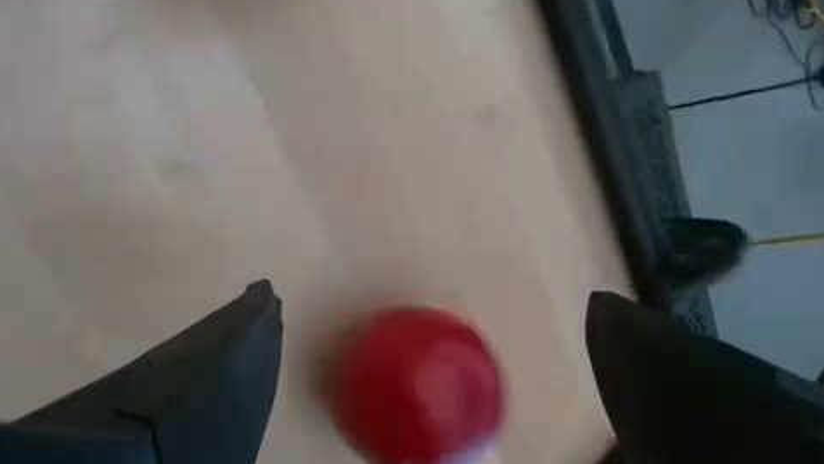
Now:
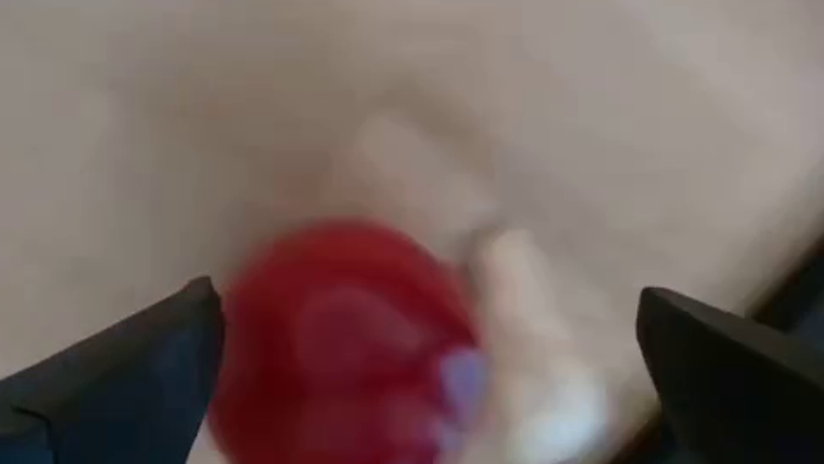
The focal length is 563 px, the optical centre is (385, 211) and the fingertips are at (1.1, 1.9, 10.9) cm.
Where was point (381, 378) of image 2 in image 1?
[475, 396]
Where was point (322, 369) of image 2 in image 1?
[435, 393]
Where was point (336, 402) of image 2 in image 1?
[447, 413]
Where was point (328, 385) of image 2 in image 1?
[441, 402]
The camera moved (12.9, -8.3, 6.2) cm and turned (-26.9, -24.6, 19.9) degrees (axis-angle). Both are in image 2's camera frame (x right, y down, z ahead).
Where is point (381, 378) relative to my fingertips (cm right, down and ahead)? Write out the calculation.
In image 1: (475, 396)
Lens distortion: small
Without the rotation = (475, 396) rotated by (26.9, 24.6, -19.9) degrees = (775, 38)
Disparity in x = 775 - 381 = 394 px
Pixels from centre = 775 - 385 = 390 px
Depth = (focal length * move right - pixels from centre * move ahead) / disparity = (563 * 12.9 - 390 * 6.2) / 394 = (7262.7 - 2418) / 394 = 4844.7 / 394 = 12.3 cm
Right of the camera = (x - centre x) * depth / focal length = (381 - 385) * 12.3 / 563 = -0.1 cm
Down from the camera = (y - centre y) * depth / focal length = (378 - 211) * 12.3 / 563 = 3.6 cm
From the fingertips = (right, down, depth) - fingertips = (-0.1, 3.6, 12.3) - (1.1, 1.9, 10.9) = (-1.2, 1.7, 1.4) cm
Between the fingers? no
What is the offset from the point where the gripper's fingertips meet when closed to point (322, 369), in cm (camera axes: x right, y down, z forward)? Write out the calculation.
In image 1: (435, 393)
Lens distortion: small
Without the rotation = (435, 393) rotated by (26.9, 24.6, -19.9) degrees = (720, 51)
Disparity in x = 720 - 322 = 398 px
Pixels from centre = 720 - 385 = 335 px
Depth = (focal length * move right - pixels from centre * move ahead) / disparity = (563 * 12.9 - 335 * 6.2) / 398 = (7262.7 - 2077) / 398 = 5185.7 / 398 = 13.0 cm
Right of the camera = (x - centre x) * depth / focal length = (322 - 385) * 13.0 / 563 = -1.5 cm
Down from the camera = (y - centre y) * depth / focal length = (369 - 211) * 13.0 / 563 = 3.6 cm
From the fingertips = (right, down, depth) - fingertips = (-1.5, 3.6, 13.0) - (1.1, 1.9, 10.9) = (-2.6, 1.7, 2.1) cm
Between the fingers? no
